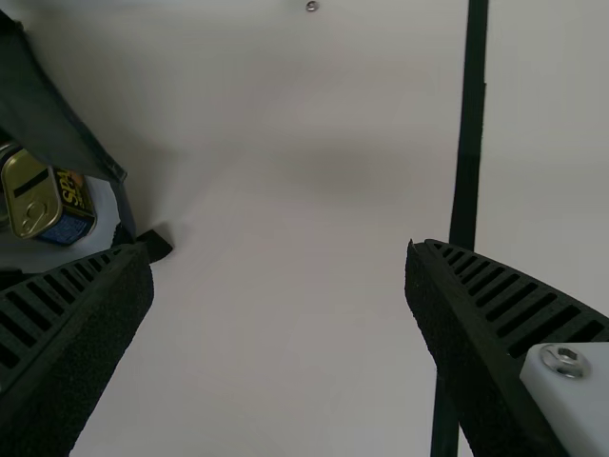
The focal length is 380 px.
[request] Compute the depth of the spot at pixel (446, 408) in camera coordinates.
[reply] 26.9 centimeters.
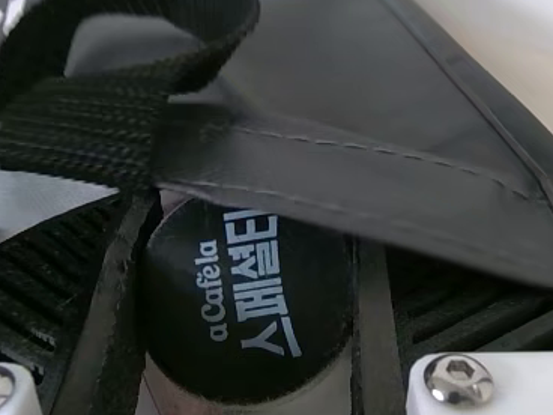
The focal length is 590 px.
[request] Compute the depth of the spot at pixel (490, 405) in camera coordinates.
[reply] 6.2 centimeters.
